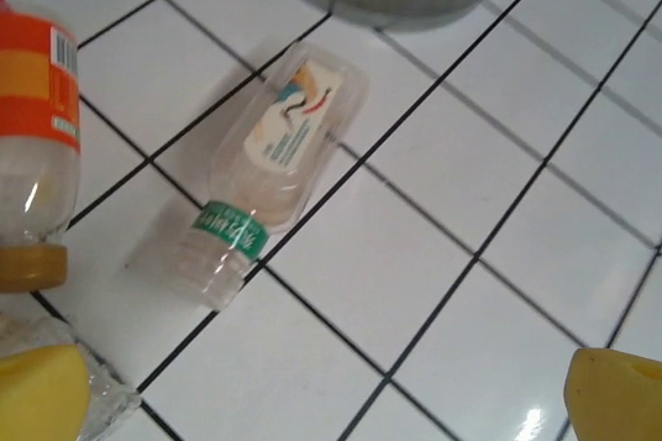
What is the Euclidean distance from the gripper fingertips to the bottle @ (19, 121), in cm?
Answer: about 23.3 cm
